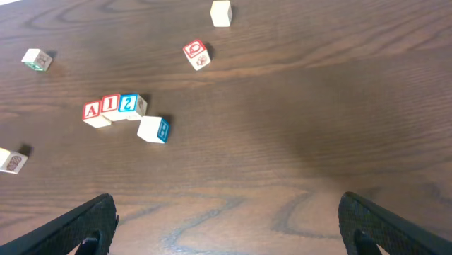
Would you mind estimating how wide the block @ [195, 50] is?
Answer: Somewhere near 3.3 cm.
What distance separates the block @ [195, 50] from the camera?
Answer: Around 35.9 cm.
